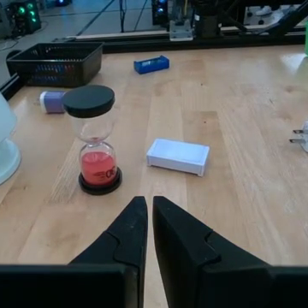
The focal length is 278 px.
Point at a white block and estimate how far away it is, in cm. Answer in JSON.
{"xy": [178, 156], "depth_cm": 29.0}
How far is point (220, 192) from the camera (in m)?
0.265
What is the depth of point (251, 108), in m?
0.385
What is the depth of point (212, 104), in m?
0.406
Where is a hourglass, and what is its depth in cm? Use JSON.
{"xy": [93, 140], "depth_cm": 25.5}
